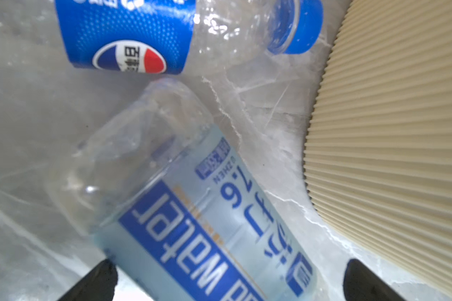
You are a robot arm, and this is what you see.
- If the Pepsi bottle at <126, 0> and the soda bottle at <206, 246> exchange spots in this image, where does the Pepsi bottle at <126, 0> sit relative to the soda bottle at <206, 246>, left or right?
= right
- Of the soda bottle at <206, 246> and the Pepsi bottle at <126, 0>, how many sit further left in the photo than the Pepsi bottle at <126, 0>: one or none?
= none
- Treating the image as a 2D array with row 0 at the bottom, is the Pepsi bottle at <126, 0> in a lower-numbered row than the soda bottle at <206, 246>?
= no
